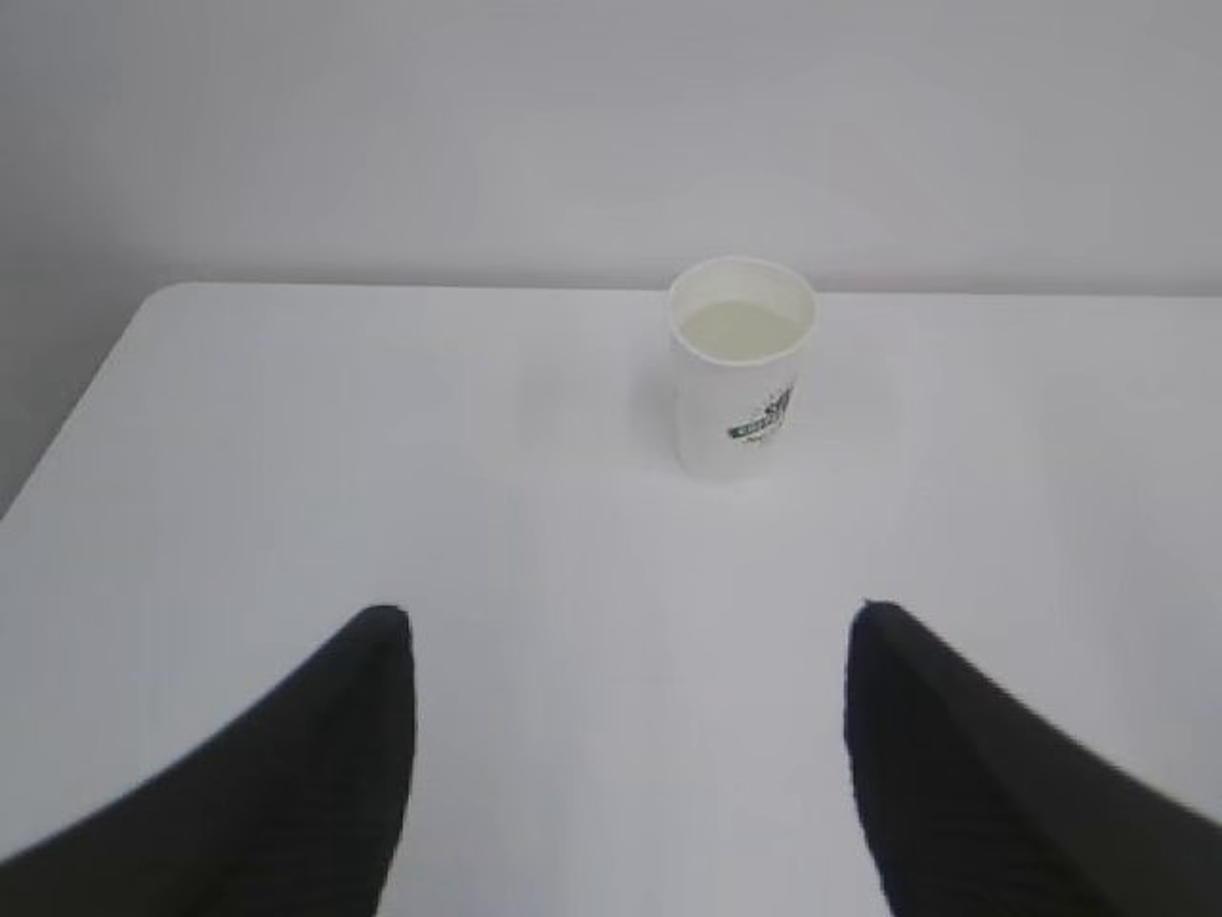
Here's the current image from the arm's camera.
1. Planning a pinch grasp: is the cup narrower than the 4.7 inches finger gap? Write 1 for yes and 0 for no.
1
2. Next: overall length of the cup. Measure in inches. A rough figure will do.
5
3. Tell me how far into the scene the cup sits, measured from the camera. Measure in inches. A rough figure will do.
21
